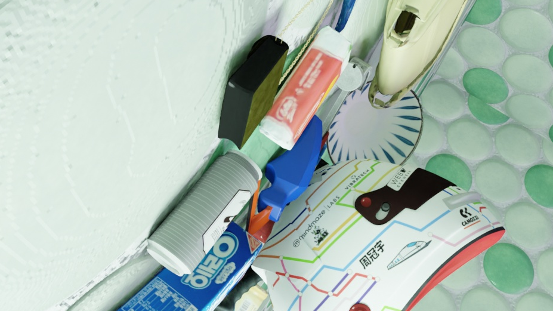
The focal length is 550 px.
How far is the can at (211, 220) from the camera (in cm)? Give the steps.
Edge pixels: (250, 159), (161, 265)
Real span across the line of sight ≈ 11.4 cm
Span in pixels = √((250 - 161)² + (265 - 159)²) = 138 px
Depth = focal length × real span / span in pixels = 550 × 11.4 / 138 = 45.4 cm
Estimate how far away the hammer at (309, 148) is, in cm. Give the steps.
Edge pixels: (369, 75), (246, 229)
Real span across the line of sight ≈ 28.7 cm
Span in pixels = √((369 - 246)² + (229 - 75)²) = 197 px
Depth = focal length × real span / span in pixels = 550 × 28.7 / 197 = 80.1 cm
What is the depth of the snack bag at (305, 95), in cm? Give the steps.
Edge pixels: (341, 34), (271, 141)
Real span across the line of sight ≈ 12.3 cm
Span in pixels = √((341 - 271)² + (141 - 34)²) = 128 px
Depth = focal length × real span / span in pixels = 550 × 12.3 / 128 = 52.9 cm
